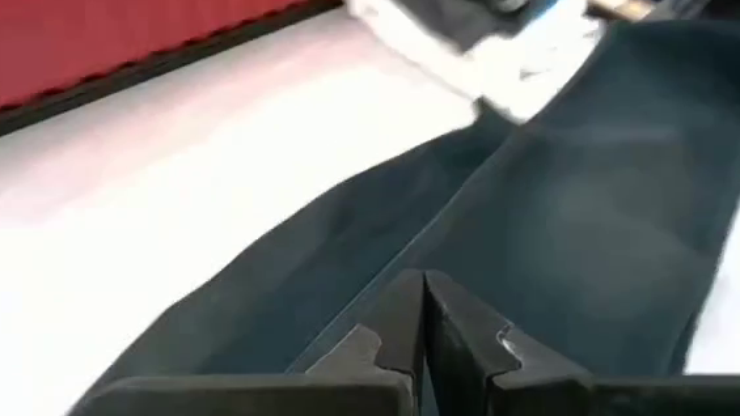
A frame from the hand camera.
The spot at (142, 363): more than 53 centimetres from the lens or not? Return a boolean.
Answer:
false
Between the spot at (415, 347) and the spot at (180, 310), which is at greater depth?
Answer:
spot at (180, 310)
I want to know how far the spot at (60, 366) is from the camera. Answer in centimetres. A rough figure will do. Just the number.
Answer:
24
